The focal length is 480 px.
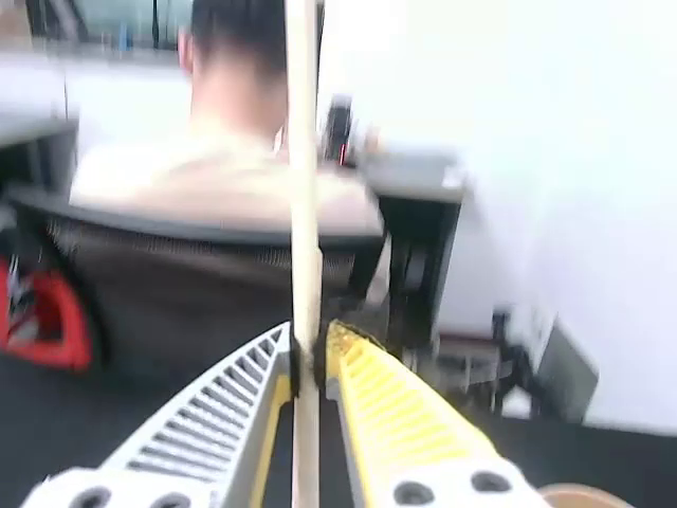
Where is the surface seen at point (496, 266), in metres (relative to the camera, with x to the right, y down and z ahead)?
(0.685, 0.075, 1.938)

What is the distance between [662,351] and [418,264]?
957mm

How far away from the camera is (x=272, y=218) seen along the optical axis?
638mm

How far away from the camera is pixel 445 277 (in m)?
1.980

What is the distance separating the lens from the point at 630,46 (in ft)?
4.330

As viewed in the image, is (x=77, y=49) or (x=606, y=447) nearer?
(x=606, y=447)

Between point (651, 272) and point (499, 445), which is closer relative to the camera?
point (499, 445)

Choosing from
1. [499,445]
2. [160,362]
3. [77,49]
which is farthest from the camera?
[77,49]

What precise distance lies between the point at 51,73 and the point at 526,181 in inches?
91.02

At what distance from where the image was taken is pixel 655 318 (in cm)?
110.5

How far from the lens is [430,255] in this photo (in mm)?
1903

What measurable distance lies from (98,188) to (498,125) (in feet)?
5.232

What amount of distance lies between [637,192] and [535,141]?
586mm

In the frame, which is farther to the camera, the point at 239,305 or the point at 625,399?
the point at 625,399

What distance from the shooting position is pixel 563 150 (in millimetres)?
1654

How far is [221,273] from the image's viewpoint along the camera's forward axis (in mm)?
605

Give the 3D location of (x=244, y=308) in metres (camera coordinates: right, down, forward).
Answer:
(-0.109, 0.081, 0.639)

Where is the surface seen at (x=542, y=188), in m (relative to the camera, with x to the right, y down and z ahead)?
(0.811, -0.221, 1.813)

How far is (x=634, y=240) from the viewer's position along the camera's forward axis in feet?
3.999

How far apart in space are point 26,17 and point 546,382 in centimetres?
278.7

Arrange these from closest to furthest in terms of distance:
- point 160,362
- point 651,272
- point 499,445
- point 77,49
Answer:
point 499,445 < point 160,362 < point 651,272 < point 77,49

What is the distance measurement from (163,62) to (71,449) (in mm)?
2170

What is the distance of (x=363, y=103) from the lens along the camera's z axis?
198.9 cm
